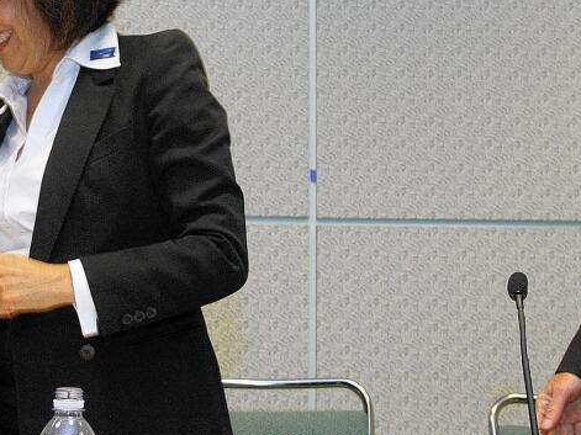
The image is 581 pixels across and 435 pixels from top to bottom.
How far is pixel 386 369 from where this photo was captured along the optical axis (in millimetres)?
3257

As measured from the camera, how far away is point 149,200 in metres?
1.83

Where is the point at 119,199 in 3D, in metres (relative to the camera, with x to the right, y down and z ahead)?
(-0.27, -0.03, 1.80)

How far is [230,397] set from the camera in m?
3.10

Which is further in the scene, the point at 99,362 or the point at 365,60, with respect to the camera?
the point at 365,60

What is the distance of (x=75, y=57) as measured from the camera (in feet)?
6.12

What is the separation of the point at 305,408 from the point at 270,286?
345 millimetres

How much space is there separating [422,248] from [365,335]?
0.29 m

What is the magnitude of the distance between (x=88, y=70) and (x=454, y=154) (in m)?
1.64

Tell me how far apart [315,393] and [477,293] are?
0.53 meters

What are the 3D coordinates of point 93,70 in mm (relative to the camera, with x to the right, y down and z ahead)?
(-319, -238, 1863)

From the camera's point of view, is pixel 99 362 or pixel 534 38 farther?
pixel 534 38

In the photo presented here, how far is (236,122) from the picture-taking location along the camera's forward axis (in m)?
3.29

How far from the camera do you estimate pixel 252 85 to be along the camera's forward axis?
3.30 m

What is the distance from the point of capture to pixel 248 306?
326cm

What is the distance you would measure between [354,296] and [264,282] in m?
0.25

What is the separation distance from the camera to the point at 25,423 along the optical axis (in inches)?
67.8

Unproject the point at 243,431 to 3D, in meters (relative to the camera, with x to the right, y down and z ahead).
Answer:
(-0.09, 0.40, 2.20)

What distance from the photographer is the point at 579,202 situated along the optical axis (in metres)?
3.33

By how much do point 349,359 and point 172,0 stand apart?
112 cm
